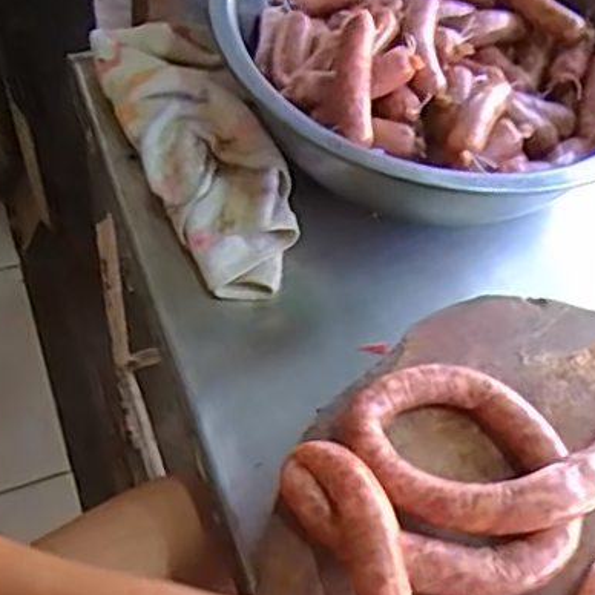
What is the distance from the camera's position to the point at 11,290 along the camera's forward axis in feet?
4.567

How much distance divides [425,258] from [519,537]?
0.282 meters

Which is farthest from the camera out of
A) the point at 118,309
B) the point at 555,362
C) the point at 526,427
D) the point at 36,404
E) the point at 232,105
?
the point at 36,404

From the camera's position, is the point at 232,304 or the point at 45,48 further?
the point at 45,48

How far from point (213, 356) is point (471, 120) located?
25.2 centimetres

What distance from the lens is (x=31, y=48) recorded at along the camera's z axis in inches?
42.33

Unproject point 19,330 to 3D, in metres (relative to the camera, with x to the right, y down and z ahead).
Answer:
(-0.457, 0.053, 1.411)

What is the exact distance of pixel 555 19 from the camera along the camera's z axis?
737 mm

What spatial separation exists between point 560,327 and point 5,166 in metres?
1.043

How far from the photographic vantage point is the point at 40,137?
1.238 meters

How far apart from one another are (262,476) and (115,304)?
0.523 metres

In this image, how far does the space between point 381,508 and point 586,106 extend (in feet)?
1.459

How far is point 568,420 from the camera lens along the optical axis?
1.693ft

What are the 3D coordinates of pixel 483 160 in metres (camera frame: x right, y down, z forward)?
(0.134, -0.099, 0.622)

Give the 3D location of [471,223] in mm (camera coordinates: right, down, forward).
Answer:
(139, -60, 693)

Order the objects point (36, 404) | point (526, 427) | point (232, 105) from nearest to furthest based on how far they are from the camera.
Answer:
point (526, 427), point (232, 105), point (36, 404)

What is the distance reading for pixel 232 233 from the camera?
2.171ft

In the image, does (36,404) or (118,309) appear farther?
(36,404)

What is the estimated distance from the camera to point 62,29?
1047mm

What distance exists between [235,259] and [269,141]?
0.344ft

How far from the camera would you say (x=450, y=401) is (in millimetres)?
499

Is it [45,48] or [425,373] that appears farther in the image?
[45,48]

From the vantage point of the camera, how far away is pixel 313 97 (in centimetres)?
64.8
